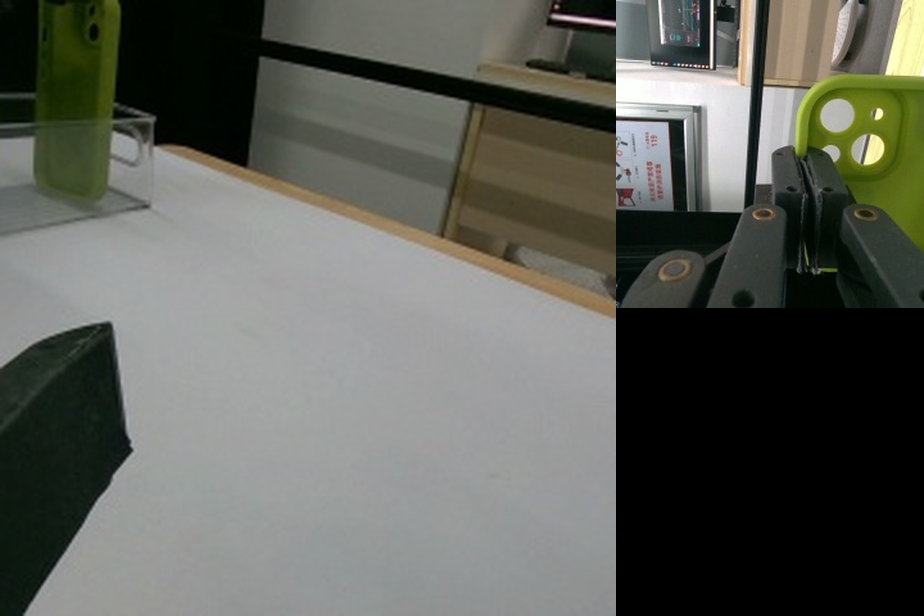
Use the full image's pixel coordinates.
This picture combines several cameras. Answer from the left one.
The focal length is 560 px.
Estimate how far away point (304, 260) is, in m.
0.417
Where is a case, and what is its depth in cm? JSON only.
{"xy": [75, 106], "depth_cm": 43.2}
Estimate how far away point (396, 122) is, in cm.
155.1
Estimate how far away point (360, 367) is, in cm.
29.9
